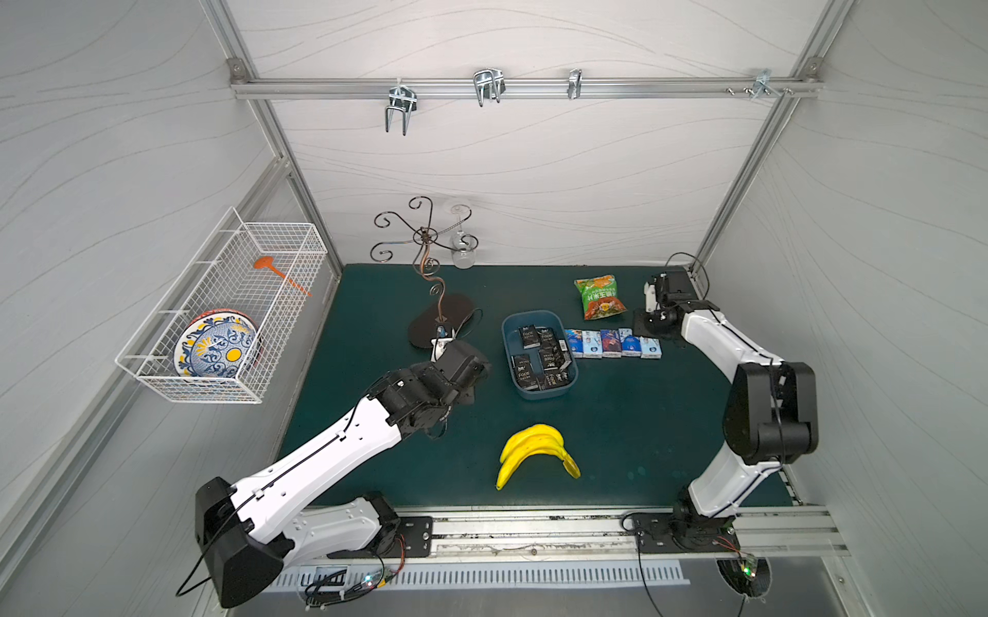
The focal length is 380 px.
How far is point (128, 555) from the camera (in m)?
0.553
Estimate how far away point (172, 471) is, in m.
0.634
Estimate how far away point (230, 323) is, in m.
0.628
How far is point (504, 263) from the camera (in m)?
1.165
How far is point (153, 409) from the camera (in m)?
0.637
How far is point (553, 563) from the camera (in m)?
0.728
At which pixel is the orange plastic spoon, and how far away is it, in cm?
(266, 261), 79.7 cm
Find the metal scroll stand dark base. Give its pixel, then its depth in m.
(450, 315), 1.089 m
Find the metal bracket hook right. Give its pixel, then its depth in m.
(763, 83), 0.781 m
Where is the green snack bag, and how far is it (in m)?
(599, 295), 1.103 m
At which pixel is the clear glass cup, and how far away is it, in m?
(463, 257), 1.014 m
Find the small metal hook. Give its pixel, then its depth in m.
(573, 89), 0.794 m
